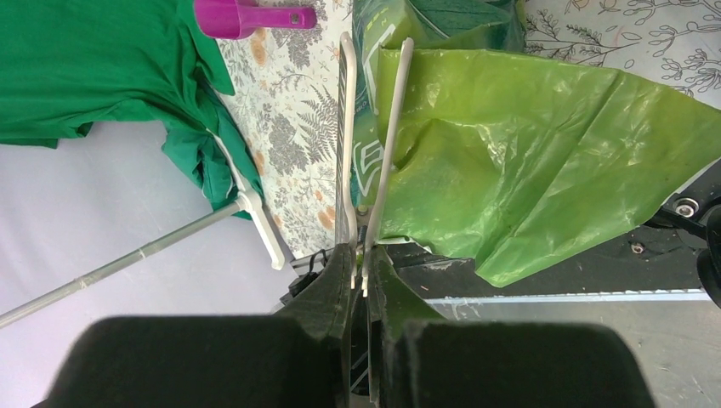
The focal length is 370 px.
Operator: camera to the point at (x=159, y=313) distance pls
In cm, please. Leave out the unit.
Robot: 78.4
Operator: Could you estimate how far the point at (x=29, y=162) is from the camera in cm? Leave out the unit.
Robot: 73.6
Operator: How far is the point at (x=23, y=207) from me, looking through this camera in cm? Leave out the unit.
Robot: 71.5
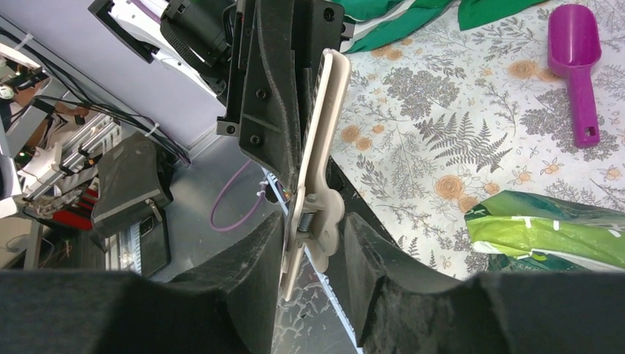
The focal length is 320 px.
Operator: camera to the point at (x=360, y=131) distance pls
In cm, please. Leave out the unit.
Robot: 60.5
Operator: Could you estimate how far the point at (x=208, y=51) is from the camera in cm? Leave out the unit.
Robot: 26.1
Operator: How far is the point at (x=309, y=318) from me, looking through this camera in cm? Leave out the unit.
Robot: 47.7
